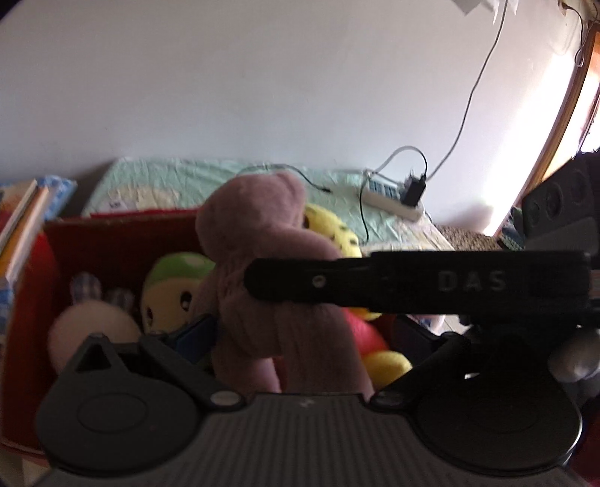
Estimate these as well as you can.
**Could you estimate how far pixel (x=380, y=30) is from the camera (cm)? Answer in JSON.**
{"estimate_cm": 49.9}

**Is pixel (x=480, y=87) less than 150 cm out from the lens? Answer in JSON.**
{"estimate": true}

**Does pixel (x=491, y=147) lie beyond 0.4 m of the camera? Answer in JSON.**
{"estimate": true}

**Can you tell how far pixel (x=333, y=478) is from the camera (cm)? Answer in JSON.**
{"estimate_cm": 3.7}

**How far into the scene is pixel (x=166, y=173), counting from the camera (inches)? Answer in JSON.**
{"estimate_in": 20.2}

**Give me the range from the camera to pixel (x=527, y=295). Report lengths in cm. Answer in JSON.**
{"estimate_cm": 6.0}

